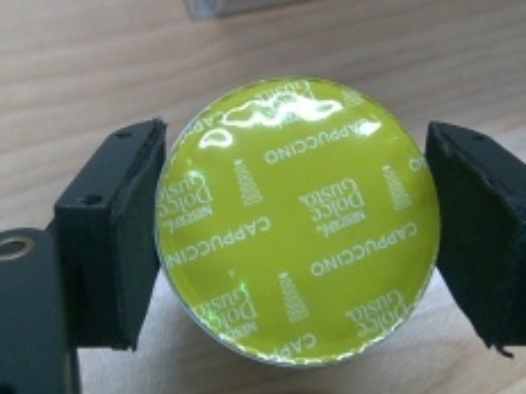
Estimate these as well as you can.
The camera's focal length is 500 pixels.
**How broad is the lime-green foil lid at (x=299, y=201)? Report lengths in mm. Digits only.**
47

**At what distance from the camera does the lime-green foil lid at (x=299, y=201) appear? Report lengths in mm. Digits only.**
82

